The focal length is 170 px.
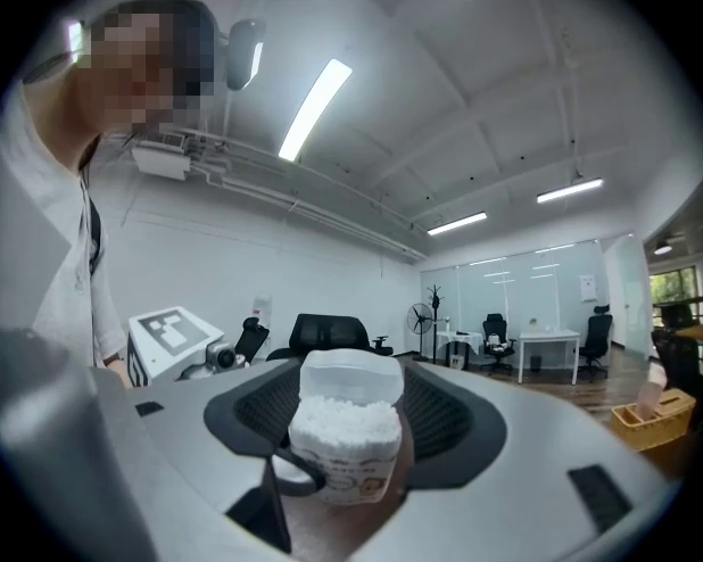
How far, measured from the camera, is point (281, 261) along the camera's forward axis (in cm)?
277.0

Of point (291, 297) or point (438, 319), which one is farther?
point (438, 319)

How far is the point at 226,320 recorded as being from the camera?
2.142m

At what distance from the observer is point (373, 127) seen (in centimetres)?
206.8

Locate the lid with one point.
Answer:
[350, 375]

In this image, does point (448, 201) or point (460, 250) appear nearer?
point (448, 201)

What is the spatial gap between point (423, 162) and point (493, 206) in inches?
85.20

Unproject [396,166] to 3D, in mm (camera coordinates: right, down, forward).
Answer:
(766, -1948, 2547)

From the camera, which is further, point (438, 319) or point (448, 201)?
point (438, 319)

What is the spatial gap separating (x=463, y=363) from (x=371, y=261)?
2.992m

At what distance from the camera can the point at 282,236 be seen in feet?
9.288

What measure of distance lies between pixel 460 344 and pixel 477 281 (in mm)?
1471

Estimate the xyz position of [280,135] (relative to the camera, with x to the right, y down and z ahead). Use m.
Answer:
(-1.098, -2.236, 2.055)

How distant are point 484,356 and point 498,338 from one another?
516mm

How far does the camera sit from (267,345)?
2.338 meters

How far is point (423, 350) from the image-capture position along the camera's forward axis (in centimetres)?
411.6

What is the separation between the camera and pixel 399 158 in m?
2.428

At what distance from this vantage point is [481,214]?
8.060ft
